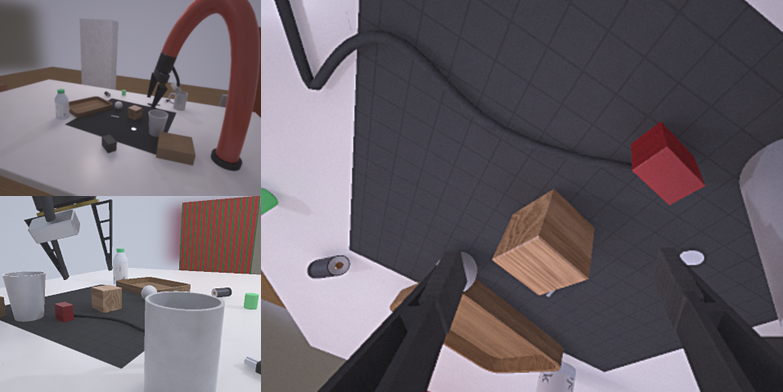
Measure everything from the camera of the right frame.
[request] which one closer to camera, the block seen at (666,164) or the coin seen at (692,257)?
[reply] Pretty sure it's the block.
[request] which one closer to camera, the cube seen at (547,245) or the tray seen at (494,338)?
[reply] Pretty sure it's the cube.
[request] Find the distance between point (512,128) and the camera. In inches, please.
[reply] I'd estimate 7 in.
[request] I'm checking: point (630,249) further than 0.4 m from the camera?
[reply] no
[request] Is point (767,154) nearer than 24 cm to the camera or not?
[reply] yes
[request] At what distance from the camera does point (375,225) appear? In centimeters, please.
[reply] About 31 cm.
